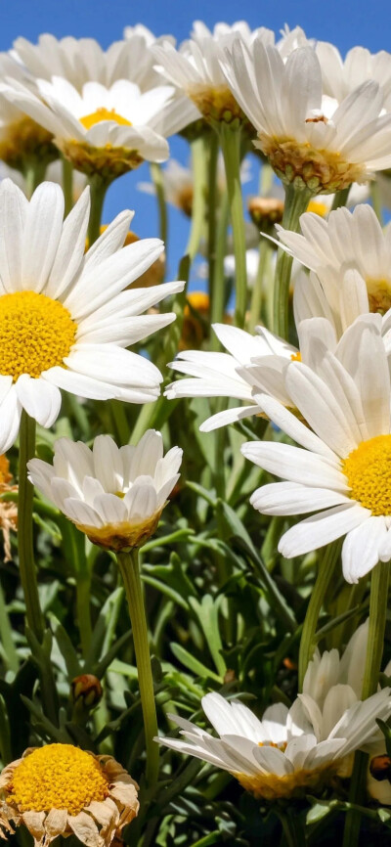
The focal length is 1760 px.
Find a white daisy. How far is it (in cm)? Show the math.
Pixel: (247, 367)
Opposite edges: (169, 398), (335, 334)
Size in pixels = sqrt((335 - 169)**2 + (398 - 334)**2) = 178 px
True size ~ 3.8 cm
Distance from the camera = focal length * true size / size in pixels = 1760 * 3.8 / 178 = 37.6 cm
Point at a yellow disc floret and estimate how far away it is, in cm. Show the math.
Pixel: (57, 780)
Opposite edges: (8, 785), (104, 776)
Size in pixels = sqrt((104 - 8)**2 + (785 - 776)**2) = 96 px
True size ~ 2.0 cm
Distance from the camera = focal length * true size / size in pixels = 1760 * 2.0 / 96 = 36.7 cm
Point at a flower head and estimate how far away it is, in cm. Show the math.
Pixel: (110, 486)
Opposite edges: (30, 478), (171, 490)
Size in pixels = sqrt((171 - 30)**2 + (490 - 478)**2) = 142 px
True size ~ 2.8 cm
Distance from the camera = focal length * true size / size in pixels = 1760 * 2.8 / 142 = 34.7 cm
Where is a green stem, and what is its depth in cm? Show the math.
Pixel: (141, 658)
Opposite edges: (129, 553), (154, 785)
Size in pixels = sqrt((154 - 129)**2 + (785 - 553)**2) = 233 px
True size ~ 4.8 cm
Distance from the camera = focal length * true size / size in pixels = 1760 * 4.8 / 233 = 36.3 cm
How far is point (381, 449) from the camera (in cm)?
35.2
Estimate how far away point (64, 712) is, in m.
0.393
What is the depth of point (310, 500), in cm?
33.2
